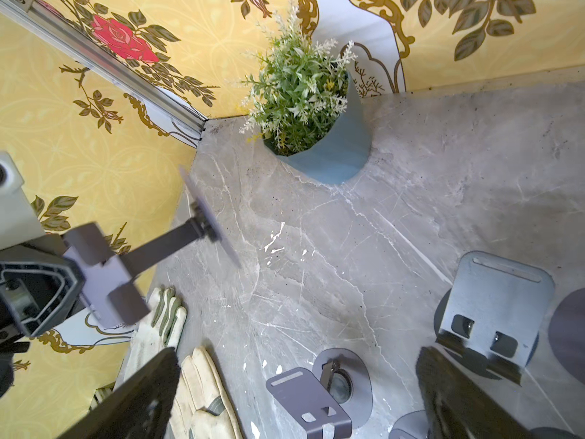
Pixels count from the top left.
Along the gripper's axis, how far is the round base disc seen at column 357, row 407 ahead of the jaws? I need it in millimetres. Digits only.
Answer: 114
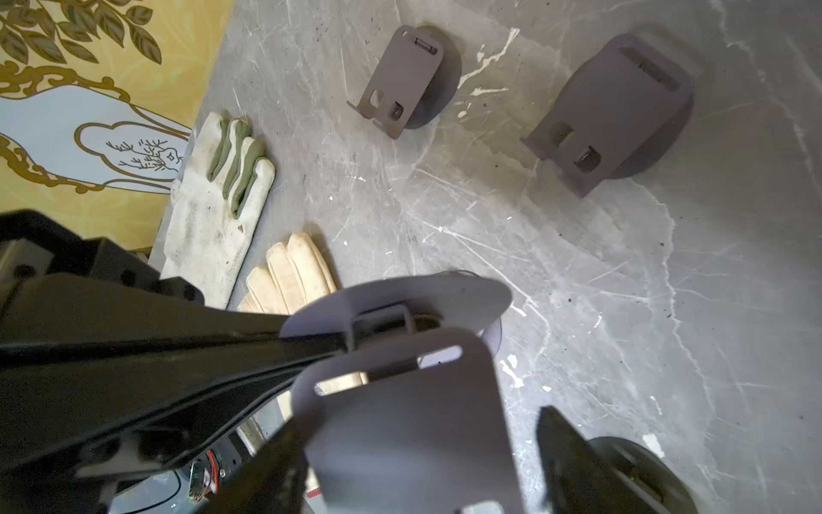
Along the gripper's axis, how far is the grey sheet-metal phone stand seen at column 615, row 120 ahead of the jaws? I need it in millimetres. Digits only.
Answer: 147
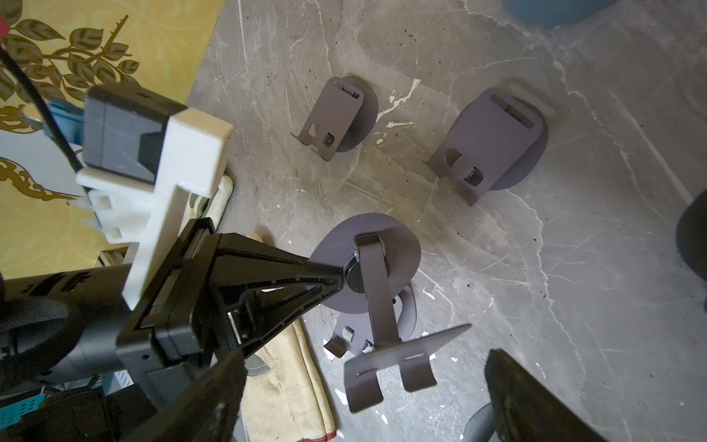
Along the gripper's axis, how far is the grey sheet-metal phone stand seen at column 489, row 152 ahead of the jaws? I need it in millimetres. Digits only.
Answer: 154
